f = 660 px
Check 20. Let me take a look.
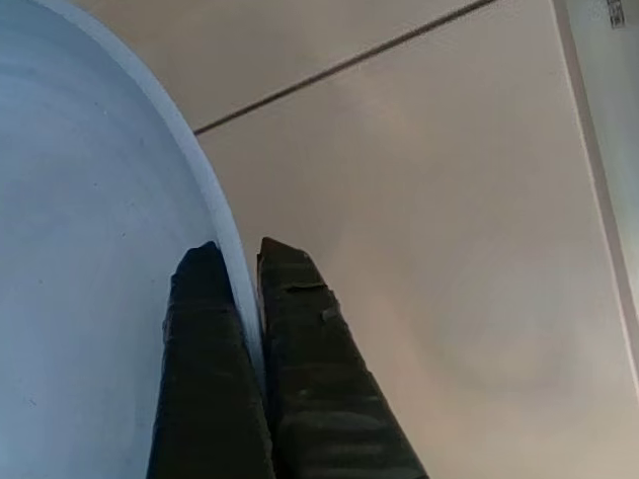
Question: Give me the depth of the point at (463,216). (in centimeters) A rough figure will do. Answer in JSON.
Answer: {"result_cm": 27}

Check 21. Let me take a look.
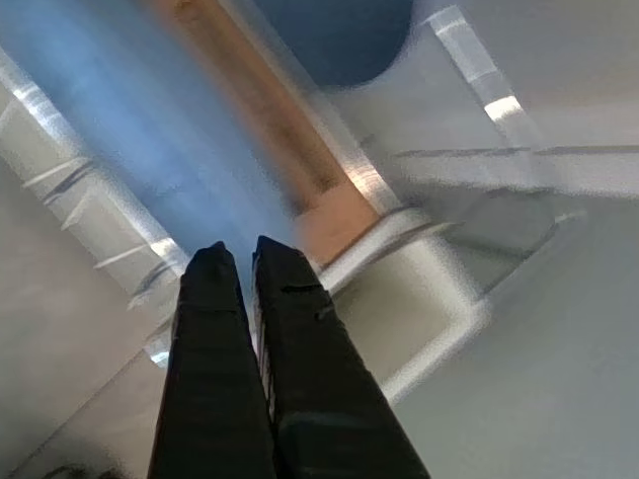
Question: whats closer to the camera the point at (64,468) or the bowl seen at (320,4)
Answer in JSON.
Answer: {"result": "bowl seen at (320,4)"}

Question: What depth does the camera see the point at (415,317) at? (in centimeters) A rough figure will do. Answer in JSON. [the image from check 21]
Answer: {"result_cm": 33}

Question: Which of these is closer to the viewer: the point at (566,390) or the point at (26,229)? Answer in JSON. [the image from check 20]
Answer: {"result": "point at (26,229)"}

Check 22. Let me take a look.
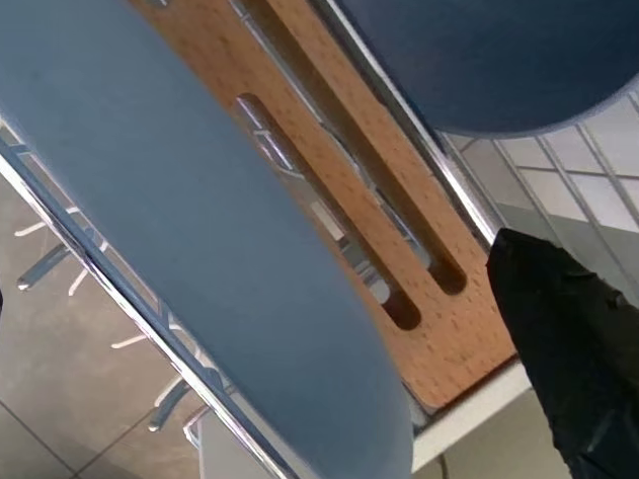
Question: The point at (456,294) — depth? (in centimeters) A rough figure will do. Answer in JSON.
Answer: {"result_cm": 17}

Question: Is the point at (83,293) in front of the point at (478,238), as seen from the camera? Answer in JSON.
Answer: {"result": false}

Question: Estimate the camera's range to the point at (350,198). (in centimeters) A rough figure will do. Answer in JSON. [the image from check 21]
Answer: {"result_cm": 30}

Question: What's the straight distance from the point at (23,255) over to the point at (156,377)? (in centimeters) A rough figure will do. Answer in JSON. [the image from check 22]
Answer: {"result_cm": 22}

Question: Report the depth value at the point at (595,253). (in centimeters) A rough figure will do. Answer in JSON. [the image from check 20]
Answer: {"result_cm": 25}

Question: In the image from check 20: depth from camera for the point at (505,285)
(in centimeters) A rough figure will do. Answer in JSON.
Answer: {"result_cm": 27}

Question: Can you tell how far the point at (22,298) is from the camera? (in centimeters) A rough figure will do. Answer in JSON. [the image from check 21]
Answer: {"result_cm": 82}

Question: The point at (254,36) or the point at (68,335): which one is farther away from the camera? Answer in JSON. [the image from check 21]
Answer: {"result": "point at (68,335)"}

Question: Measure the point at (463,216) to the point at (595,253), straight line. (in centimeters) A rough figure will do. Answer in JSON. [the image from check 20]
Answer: {"result_cm": 5}

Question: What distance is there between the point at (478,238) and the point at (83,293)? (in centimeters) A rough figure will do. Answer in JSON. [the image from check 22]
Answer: {"result_cm": 66}

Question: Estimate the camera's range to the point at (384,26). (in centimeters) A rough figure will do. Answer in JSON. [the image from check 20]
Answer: {"result_cm": 28}

